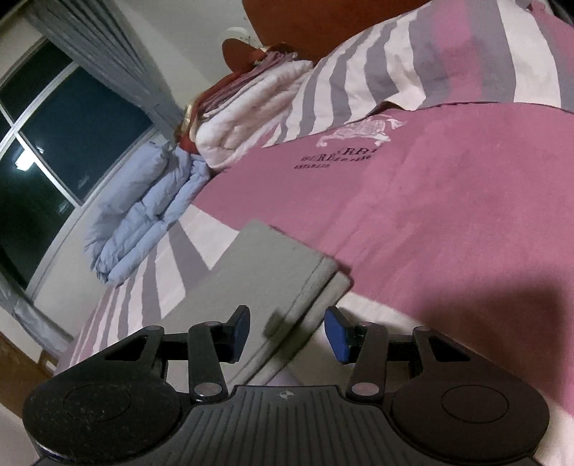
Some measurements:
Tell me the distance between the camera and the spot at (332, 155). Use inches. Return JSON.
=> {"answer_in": 14.0}
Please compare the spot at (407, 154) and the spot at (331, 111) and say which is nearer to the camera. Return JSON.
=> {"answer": "spot at (407, 154)"}
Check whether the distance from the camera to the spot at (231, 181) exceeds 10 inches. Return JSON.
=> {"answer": true}
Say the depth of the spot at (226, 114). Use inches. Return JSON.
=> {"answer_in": 29.6}
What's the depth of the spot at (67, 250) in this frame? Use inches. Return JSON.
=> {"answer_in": 53.3}
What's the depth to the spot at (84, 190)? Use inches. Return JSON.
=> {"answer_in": 55.0}
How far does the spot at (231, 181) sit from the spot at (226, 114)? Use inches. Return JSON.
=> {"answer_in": 11.9}
